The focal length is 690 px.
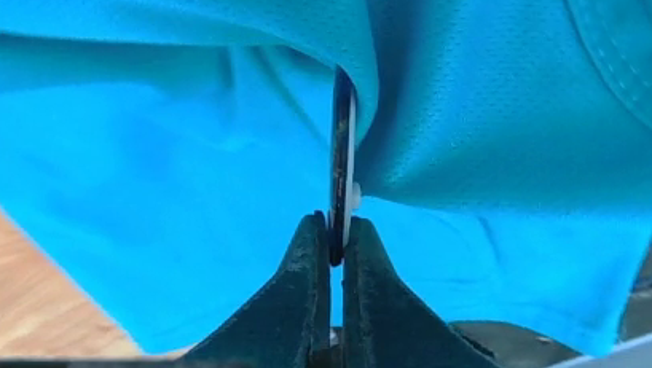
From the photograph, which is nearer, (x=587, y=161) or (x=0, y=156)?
(x=587, y=161)

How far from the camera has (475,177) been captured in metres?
0.136

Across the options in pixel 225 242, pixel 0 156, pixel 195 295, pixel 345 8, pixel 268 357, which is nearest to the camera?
pixel 268 357

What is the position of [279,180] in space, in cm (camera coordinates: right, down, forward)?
(-1.7, -0.1, 25.2)

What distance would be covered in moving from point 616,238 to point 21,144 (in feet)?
0.757

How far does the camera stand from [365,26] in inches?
4.98

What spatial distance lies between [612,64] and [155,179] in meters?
0.173

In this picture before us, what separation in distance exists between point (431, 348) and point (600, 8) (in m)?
0.084

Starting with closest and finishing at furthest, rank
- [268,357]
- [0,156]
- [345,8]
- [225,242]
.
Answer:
[268,357], [345,8], [0,156], [225,242]

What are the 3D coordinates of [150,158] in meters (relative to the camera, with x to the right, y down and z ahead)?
(-0.062, -0.009, 0.245)

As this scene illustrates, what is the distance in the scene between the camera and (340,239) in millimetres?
127

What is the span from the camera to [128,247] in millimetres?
292

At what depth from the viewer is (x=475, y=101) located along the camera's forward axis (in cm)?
13.4

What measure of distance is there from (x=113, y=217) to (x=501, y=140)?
184mm

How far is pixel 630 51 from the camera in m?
0.131

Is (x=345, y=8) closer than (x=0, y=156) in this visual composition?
Yes

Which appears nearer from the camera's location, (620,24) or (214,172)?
(620,24)

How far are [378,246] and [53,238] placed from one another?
200 mm

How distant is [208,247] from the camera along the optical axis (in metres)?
0.293

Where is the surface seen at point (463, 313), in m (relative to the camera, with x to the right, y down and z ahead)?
(0.068, 0.063, 0.343)

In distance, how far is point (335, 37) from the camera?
4.93 inches

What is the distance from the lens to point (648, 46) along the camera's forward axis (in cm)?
13.1

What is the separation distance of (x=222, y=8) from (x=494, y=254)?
20.6 cm
